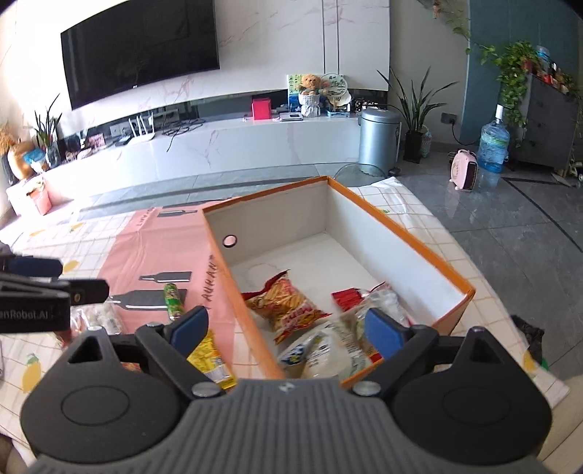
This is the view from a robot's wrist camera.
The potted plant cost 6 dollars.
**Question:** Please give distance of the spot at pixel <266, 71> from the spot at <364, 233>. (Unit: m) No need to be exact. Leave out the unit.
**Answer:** 1.63

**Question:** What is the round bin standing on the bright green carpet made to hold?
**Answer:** The floor there is grey tile, not green carpet.

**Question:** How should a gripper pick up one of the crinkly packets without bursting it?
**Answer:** Pinch it gently by a sealed edge and lift slowly.

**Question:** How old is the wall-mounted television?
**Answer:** The photo can't tell us that.

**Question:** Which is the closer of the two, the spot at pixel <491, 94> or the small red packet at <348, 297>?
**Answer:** small red packet at <348, 297>

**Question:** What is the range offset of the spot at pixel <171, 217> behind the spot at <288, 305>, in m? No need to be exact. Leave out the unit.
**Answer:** 0.26

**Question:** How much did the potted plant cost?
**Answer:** 6 dollars

